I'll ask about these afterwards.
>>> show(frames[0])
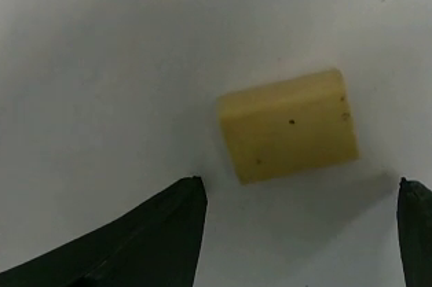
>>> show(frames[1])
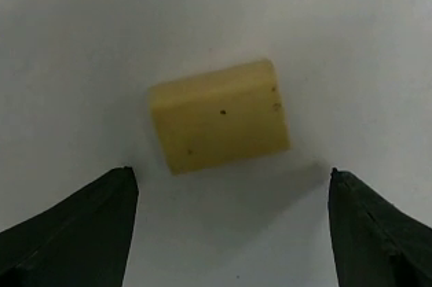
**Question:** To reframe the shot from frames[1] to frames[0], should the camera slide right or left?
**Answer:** left

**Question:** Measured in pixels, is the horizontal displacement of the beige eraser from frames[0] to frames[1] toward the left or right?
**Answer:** left

